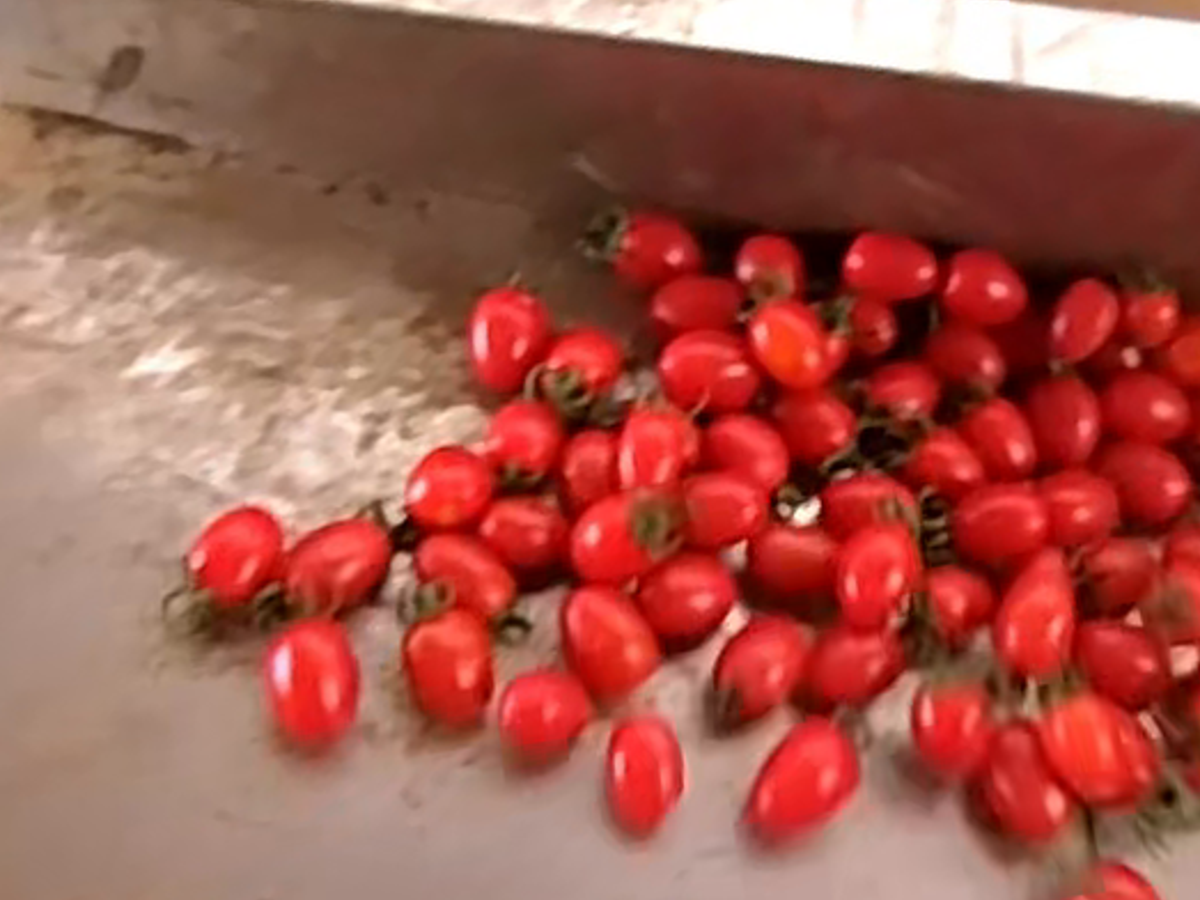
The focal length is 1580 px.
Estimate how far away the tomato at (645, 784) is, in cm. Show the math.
Endpoints: (642, 711), (642, 840)
Physical span ≈ 4.1 cm
Apparent span = 840 - 711 = 129 px
Depth = focal length × physical span / apparent span = 1580 × 4.1 / 129 = 50.2 cm
